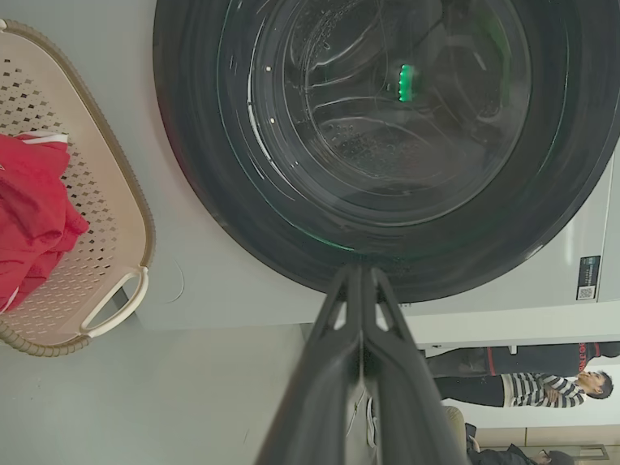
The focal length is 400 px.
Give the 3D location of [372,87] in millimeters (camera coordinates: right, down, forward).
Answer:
(70, -160, 435)

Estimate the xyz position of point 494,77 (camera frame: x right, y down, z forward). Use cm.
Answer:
(18.4, -15.5, 37.6)

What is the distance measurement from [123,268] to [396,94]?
346mm

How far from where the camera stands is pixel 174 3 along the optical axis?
1.224 feet

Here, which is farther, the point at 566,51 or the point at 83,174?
the point at 83,174

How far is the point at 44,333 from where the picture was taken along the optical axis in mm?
372

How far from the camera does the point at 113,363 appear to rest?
2.153 feet

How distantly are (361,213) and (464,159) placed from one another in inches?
5.16

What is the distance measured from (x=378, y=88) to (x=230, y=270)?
0.292 m

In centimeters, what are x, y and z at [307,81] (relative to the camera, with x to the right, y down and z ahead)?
(-0.1, -16.6, 44.5)

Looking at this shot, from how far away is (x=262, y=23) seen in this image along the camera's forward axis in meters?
0.395

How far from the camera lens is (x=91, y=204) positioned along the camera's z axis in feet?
1.563

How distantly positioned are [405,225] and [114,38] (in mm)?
355

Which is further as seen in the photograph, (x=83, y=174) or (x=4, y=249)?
(x=83, y=174)

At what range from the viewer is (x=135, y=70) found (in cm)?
43.4

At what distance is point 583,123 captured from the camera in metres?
0.344

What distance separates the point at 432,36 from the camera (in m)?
0.389

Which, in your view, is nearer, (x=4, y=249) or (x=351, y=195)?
(x=4, y=249)

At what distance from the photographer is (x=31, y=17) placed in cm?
43.0

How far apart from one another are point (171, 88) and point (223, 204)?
122 millimetres

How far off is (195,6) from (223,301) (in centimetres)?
35.2
